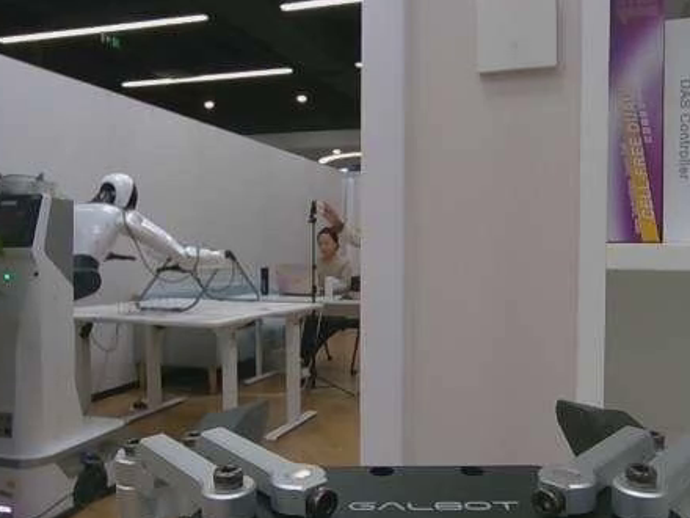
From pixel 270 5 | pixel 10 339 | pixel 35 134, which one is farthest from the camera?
pixel 270 5

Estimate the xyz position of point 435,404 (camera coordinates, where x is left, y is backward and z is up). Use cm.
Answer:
(-10.5, -70.9, -16.9)

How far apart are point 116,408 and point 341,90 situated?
4.11 m

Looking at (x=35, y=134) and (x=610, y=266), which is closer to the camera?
(x=610, y=266)

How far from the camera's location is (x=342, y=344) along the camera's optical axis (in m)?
6.10

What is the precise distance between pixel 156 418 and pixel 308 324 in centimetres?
112.8

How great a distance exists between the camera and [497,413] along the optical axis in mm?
682

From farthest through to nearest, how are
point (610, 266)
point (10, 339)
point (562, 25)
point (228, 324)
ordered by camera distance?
point (228, 324) > point (10, 339) > point (562, 25) > point (610, 266)

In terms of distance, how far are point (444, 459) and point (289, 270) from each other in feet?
13.02

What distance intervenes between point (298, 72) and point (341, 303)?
11.639 feet

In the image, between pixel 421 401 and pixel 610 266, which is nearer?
pixel 610 266

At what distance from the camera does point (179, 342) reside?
4458 mm

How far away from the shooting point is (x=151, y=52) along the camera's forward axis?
23.722 ft

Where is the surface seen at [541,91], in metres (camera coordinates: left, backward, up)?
(-0.212, -0.654, 0.181)

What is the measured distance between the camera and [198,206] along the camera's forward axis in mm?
5131

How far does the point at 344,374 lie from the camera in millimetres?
4975

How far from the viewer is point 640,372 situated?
62.0 centimetres

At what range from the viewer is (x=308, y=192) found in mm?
6584

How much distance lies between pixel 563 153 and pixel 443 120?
0.14 meters

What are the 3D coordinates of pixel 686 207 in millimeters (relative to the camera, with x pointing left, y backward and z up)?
(-255, -446, 38)

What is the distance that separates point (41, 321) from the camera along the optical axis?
2.36 m

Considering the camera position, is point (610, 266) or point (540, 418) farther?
point (540, 418)

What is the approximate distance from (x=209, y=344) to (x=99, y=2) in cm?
444.5
